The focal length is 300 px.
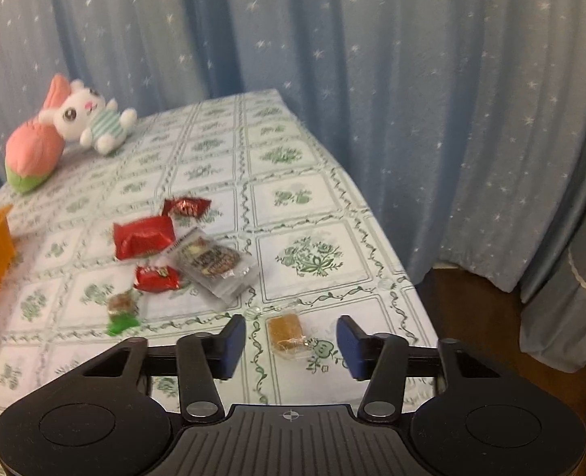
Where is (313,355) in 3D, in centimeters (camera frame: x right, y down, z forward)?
(1.3, 7.5, 18.4)

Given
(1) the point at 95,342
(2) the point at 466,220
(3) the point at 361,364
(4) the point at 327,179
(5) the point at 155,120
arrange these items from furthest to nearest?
(2) the point at 466,220 → (5) the point at 155,120 → (4) the point at 327,179 → (1) the point at 95,342 → (3) the point at 361,364

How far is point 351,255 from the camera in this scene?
244 mm

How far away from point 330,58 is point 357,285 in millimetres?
641

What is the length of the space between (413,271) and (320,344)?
92.8cm

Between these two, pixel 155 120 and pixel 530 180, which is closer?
pixel 155 120

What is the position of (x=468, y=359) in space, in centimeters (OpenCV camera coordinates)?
(5.1, 3.4, 7.1)

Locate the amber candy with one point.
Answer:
(285, 331)

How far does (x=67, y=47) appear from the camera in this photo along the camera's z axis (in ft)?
1.960

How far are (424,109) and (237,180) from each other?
54.4 centimetres

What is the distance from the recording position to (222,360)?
0.280 feet

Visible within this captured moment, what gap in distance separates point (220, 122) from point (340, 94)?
0.358 meters

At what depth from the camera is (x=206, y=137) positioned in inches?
18.18

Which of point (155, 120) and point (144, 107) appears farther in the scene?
point (144, 107)

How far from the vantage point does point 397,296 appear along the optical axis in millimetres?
208

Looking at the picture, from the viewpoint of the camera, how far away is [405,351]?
0.080 metres

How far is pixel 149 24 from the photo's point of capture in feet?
1.699

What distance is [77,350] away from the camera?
0.635 feet
